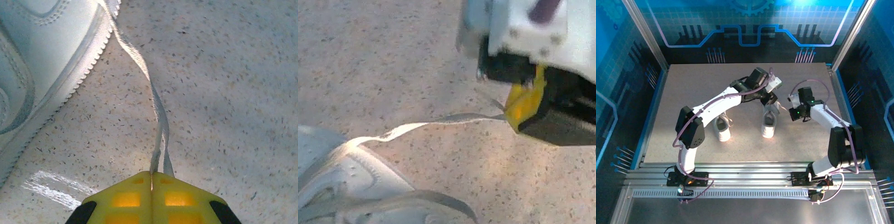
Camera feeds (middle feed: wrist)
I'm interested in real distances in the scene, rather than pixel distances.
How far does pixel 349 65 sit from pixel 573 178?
0.731ft

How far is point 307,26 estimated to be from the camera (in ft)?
1.07

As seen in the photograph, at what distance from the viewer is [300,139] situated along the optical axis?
0.779ft

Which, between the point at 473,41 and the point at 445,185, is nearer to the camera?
the point at 473,41

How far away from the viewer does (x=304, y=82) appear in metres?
0.30

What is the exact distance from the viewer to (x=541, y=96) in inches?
7.88

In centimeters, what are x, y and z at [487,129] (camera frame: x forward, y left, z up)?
(31.8, -3.6, -1.5)

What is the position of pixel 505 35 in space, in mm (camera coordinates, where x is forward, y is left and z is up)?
(134, -22, 28)

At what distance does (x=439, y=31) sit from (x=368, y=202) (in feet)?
0.64

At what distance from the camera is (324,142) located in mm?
245

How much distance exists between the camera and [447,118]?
31.5cm

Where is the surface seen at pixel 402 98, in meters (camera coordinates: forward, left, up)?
(0.315, 0.040, 0.012)

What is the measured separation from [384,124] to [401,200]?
95mm

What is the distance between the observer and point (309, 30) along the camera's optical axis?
32.4 cm

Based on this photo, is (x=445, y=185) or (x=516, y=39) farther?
(x=445, y=185)

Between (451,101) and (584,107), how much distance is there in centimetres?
14.8

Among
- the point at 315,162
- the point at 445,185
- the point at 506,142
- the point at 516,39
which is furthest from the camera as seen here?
the point at 506,142

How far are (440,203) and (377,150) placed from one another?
0.09m

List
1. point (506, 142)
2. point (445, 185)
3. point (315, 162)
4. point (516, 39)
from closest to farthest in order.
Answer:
point (516, 39) < point (315, 162) < point (445, 185) < point (506, 142)

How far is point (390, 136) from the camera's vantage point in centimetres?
30.0

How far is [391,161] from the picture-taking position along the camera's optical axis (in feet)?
0.96

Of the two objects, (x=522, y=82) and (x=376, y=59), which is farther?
(x=376, y=59)

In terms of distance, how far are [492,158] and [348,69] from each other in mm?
151
